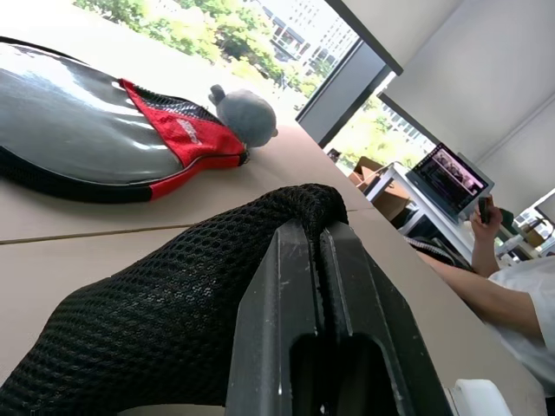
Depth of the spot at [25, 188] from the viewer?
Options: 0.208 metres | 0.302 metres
0.208 metres
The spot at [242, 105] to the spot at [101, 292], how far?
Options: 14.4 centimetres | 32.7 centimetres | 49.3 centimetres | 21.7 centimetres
32.7 centimetres
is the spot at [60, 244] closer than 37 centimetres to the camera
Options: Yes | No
Yes
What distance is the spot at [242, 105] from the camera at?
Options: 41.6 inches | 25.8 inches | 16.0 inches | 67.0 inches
16.0 inches
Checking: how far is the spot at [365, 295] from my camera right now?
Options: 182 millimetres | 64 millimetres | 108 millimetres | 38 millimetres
64 millimetres
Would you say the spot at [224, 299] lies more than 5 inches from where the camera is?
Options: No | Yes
No
